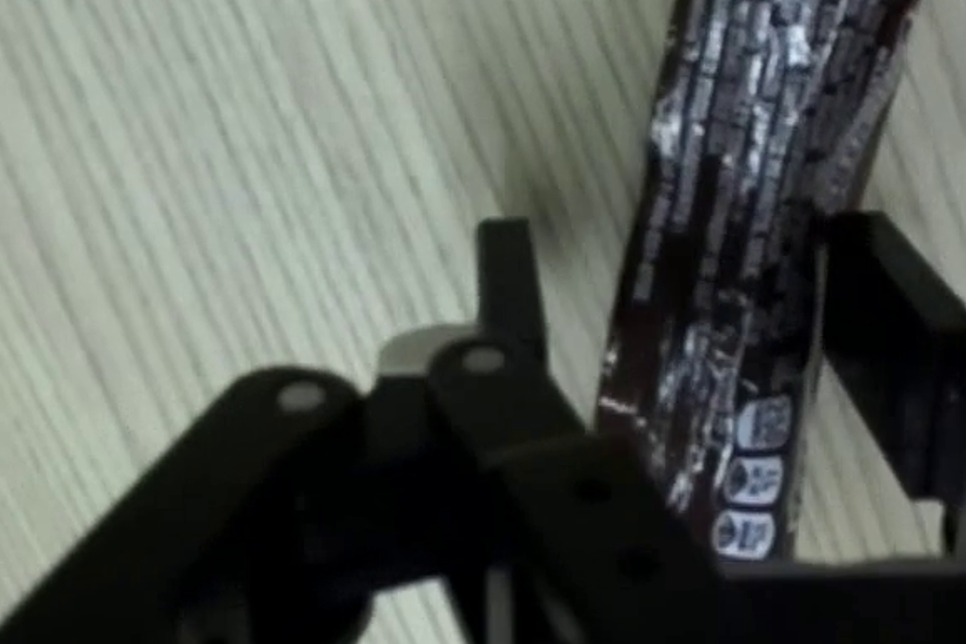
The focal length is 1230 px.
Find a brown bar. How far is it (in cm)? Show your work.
Position in the image: (782, 27)
Edges: (655, 101), (876, 143)
Apparent size = sqrt((876 - 655)**2 + (143 - 101)**2) = 225 px
Actual size ~ 3.0 cm
Depth = focal length * actual size / apparent size = 1230 * 3.0 / 225 = 16.4 cm
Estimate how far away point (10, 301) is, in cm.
20.2
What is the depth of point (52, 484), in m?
0.212
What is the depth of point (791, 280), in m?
0.166
